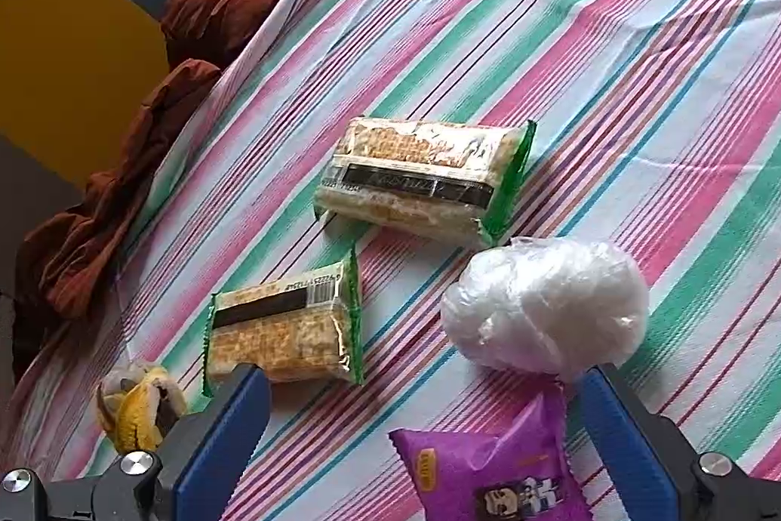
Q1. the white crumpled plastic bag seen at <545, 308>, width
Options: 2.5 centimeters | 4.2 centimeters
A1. 4.2 centimeters

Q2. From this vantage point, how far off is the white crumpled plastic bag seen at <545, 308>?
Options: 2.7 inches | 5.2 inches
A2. 5.2 inches

